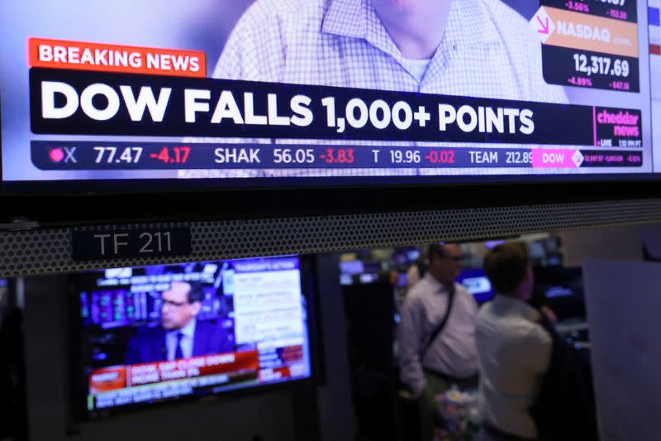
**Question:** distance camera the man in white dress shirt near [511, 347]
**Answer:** I'd estimate 3.857 meters.

